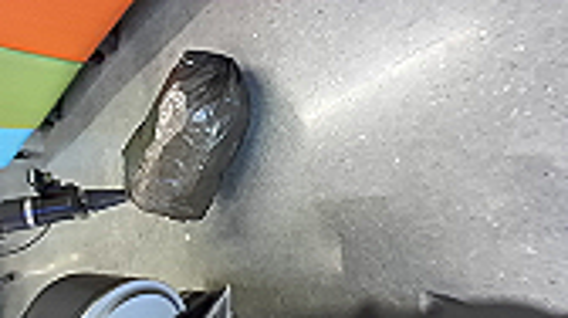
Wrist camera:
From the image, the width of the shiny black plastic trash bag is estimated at 17.9cm.
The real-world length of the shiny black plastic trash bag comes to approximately 35.3cm.
